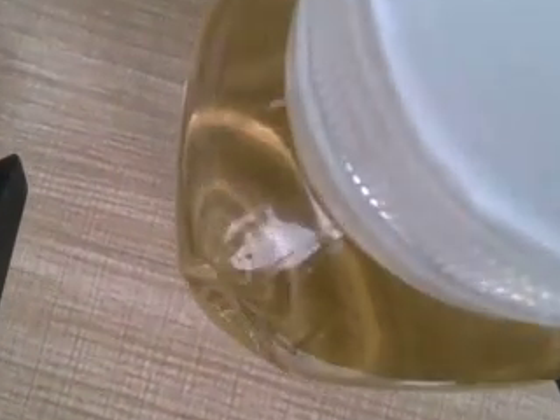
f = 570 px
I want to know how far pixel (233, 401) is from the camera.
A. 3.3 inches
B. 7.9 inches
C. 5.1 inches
B
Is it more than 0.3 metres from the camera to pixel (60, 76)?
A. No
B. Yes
A
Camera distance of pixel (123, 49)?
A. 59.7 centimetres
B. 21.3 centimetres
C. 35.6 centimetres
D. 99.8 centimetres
B
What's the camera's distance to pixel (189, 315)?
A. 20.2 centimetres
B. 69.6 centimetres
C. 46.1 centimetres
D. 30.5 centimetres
A
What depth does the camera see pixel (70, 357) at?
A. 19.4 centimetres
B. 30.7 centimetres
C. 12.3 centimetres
A
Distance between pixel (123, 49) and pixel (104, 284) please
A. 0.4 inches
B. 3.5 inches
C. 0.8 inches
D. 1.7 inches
B
